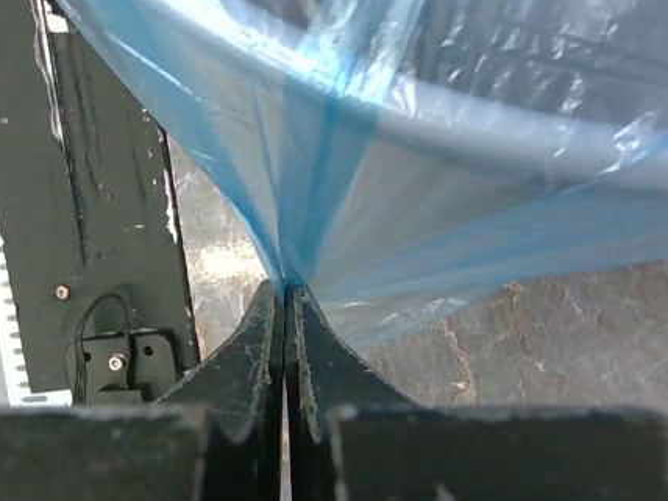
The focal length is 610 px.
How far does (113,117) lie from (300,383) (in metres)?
0.305

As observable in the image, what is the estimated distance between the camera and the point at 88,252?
0.363m

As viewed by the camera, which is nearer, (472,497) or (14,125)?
(472,497)

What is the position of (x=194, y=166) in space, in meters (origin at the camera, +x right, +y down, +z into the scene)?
(-0.082, -0.050, 0.353)

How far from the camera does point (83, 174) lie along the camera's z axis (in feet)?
1.173

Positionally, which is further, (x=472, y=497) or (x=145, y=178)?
(x=145, y=178)

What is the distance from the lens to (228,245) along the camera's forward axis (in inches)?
14.12

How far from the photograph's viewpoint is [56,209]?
1.182 ft

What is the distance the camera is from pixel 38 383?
14.84 inches

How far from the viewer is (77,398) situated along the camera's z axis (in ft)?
1.211

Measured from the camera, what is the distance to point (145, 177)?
1.165 feet

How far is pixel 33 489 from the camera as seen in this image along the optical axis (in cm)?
3.1

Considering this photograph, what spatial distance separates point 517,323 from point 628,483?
0.333 m

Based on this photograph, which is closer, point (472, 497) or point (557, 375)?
point (472, 497)

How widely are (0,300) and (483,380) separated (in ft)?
0.980

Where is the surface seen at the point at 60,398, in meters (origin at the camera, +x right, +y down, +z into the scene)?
(-0.173, 0.094, 0.378)

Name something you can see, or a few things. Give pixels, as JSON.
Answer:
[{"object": "film", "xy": [453, 35]}]

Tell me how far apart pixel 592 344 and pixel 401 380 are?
0.107 meters
